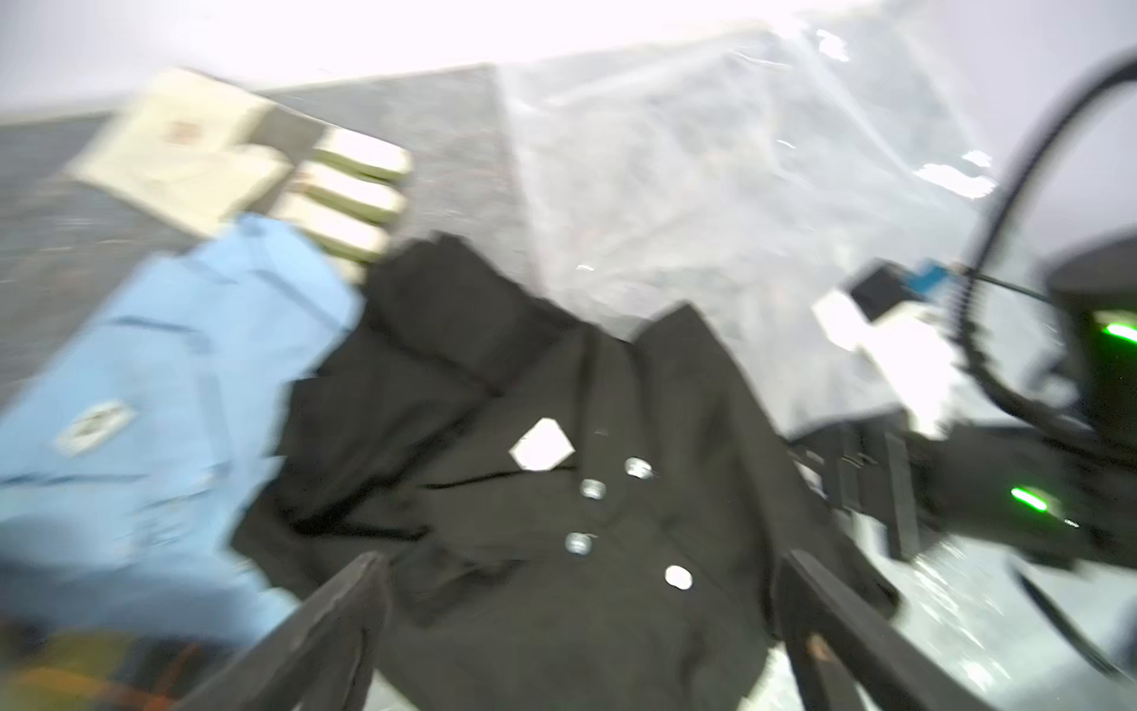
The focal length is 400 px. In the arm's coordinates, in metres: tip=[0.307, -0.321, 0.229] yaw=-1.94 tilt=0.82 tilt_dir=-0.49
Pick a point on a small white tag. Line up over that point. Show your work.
Small white tag: at (542, 444)
Where the gripper would land: (537, 530)
Gap right in the picture ≈ 0.001 m
Gap up in the picture ≈ 0.052 m
Picture right, in the arm's axes = (cos(yaw), sin(yaw)) = (cos(-1.94), sin(-1.94)) = (-0.361, -0.933)
Picture up, in the arm's axes = (-sin(yaw), cos(yaw)) = (0.933, -0.361)
Move = gap right × picture right + gap up × picture up = 0.001 × (-0.361, -0.933) + 0.052 × (0.933, -0.361) = (0.048, -0.020) m
Target = tip + move = (0.307, -0.321) + (0.048, -0.020) = (0.355, -0.341) m
Length of the move = √(0.048² + (-0.020)²) = 0.052 m
Lined up before the move (within 0.02 m)? 0.052 ≥ 0.02, so no
